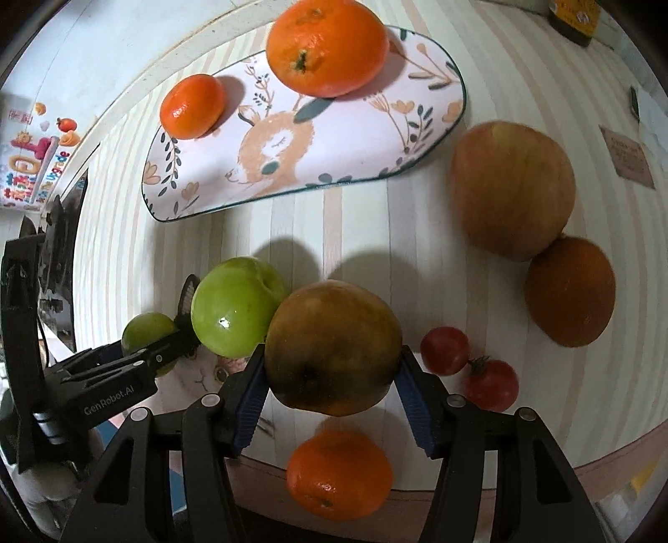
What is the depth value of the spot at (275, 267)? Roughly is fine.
17 cm

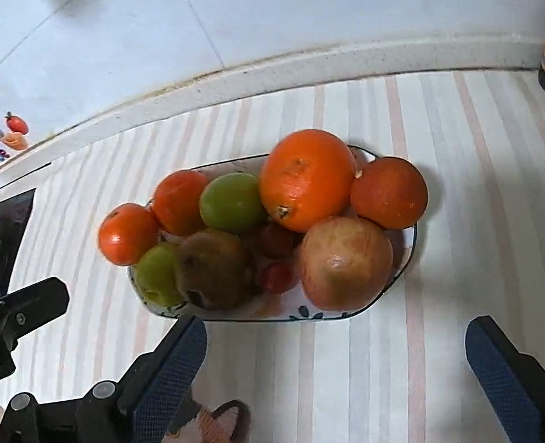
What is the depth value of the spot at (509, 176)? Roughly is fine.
25 cm

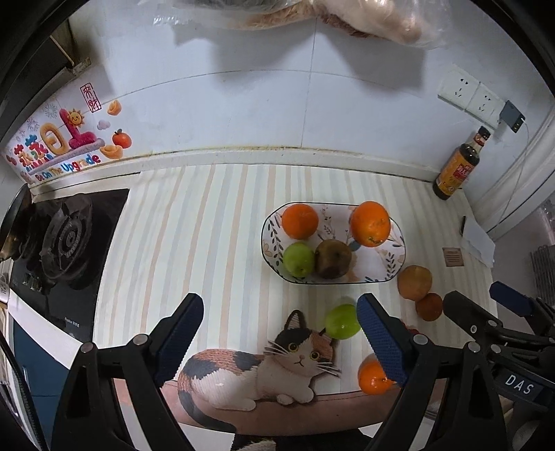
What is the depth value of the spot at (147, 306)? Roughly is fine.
33 cm

